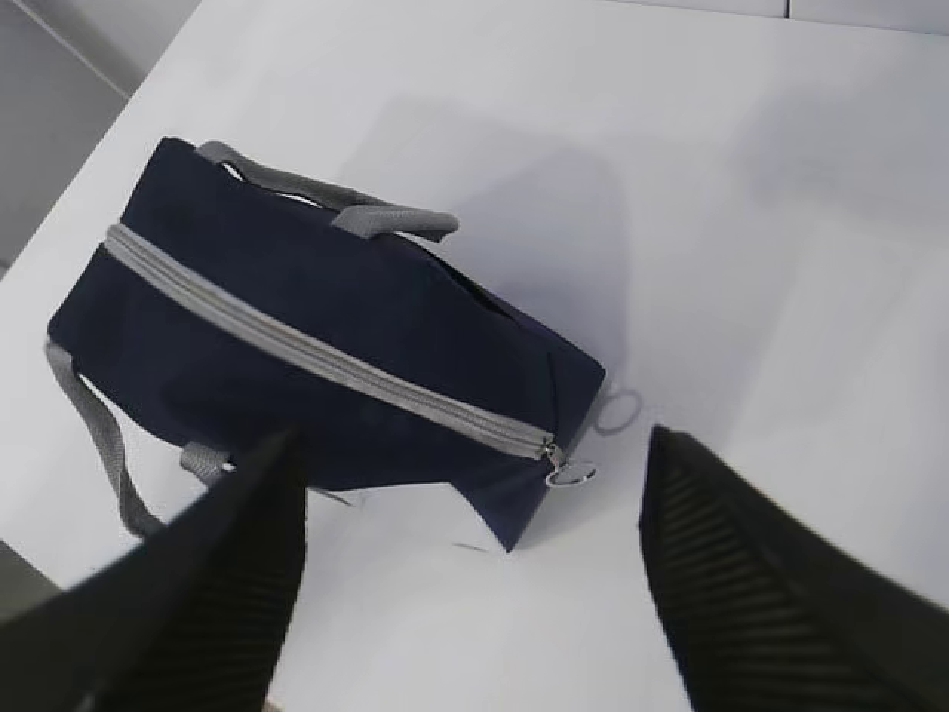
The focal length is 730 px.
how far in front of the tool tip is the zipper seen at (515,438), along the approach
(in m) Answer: Around 0.186m
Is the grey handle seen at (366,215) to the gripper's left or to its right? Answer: Left
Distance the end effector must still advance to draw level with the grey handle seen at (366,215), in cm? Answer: Around 20.7cm
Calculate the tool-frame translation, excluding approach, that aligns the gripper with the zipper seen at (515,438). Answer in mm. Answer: Right by 24mm, down by 112mm
